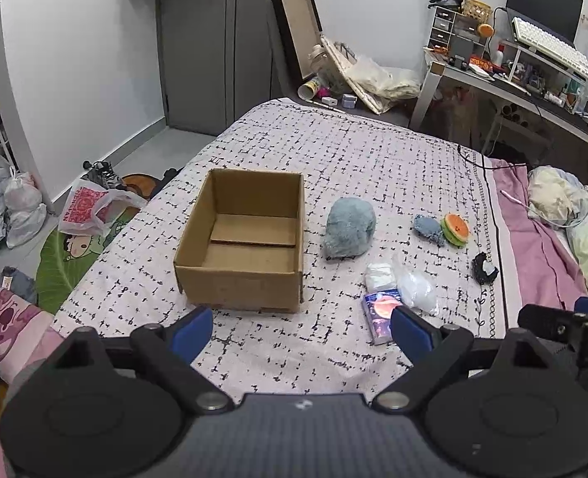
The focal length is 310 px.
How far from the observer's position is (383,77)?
991 millimetres

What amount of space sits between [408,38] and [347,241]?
42.72 inches

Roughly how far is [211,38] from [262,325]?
1502mm

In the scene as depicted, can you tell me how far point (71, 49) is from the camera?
2.939ft

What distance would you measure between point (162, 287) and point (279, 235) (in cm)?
20.7

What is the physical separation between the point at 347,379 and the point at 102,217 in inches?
44.99

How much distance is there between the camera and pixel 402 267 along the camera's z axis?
1.536 feet

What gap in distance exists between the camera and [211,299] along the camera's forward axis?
39.4 centimetres

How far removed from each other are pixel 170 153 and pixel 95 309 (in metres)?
1.360

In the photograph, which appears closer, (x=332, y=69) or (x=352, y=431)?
(x=352, y=431)

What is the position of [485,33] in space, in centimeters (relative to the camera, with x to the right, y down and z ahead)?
(68.6, -74.3, 77.2)

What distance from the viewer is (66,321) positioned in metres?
0.358

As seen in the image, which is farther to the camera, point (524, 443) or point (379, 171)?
point (379, 171)

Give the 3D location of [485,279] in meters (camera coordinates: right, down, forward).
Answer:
(0.326, 0.069, 0.454)

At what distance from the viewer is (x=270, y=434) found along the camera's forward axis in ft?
0.166

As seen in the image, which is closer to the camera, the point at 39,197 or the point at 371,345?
the point at 371,345

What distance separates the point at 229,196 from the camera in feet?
1.709

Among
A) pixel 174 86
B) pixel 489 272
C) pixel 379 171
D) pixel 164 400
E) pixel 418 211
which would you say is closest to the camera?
pixel 164 400

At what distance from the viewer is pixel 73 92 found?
102.6 centimetres

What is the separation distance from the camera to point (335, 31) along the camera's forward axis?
3.684 ft

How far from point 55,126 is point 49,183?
0.258m

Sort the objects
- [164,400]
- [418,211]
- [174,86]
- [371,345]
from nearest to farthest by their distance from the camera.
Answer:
1. [164,400]
2. [371,345]
3. [418,211]
4. [174,86]

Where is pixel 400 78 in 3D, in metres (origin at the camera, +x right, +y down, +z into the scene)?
(0.382, -0.581, 0.966)
